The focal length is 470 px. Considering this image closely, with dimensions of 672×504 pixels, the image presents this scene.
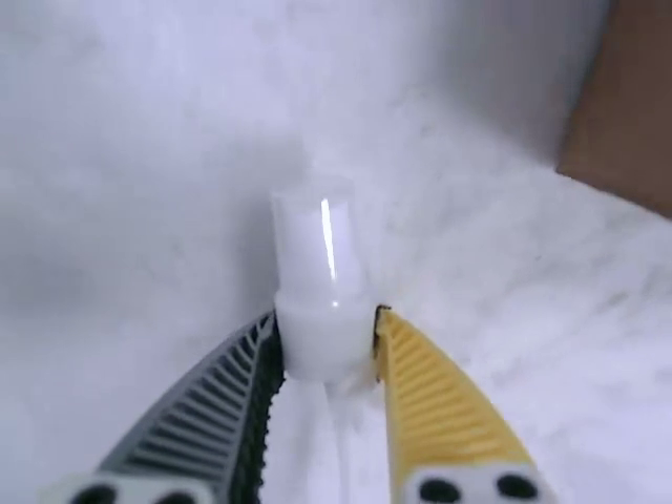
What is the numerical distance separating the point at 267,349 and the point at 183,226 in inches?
1.49

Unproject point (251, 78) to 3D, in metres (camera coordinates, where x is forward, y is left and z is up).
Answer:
(0.107, 0.019, 0.040)

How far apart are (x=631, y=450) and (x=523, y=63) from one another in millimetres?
116

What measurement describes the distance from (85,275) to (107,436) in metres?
0.05

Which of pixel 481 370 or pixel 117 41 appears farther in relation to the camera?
pixel 481 370

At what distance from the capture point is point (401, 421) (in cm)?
8.9

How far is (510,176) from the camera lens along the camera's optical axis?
0.376ft

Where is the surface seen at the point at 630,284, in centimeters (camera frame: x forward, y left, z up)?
(12.3, -7.6, -0.8)

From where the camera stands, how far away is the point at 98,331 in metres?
0.13

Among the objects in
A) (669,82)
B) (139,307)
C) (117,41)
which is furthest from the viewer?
(139,307)

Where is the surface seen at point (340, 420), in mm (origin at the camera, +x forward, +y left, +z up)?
(137, -1, -48)

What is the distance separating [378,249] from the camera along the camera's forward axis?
12.1 centimetres

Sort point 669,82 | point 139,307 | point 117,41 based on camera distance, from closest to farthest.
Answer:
point 669,82
point 117,41
point 139,307

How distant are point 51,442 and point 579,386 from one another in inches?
6.04

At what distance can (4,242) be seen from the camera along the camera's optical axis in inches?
4.74

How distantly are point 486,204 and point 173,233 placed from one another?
0.257 feet

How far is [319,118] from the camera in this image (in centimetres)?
11.0

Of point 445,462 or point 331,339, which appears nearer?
point 445,462

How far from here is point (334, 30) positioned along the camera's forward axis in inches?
4.10

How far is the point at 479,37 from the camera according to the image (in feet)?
0.34

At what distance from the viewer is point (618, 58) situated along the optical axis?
9.4 cm

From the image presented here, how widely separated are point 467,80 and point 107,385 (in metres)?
0.12

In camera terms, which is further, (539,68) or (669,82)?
(539,68)
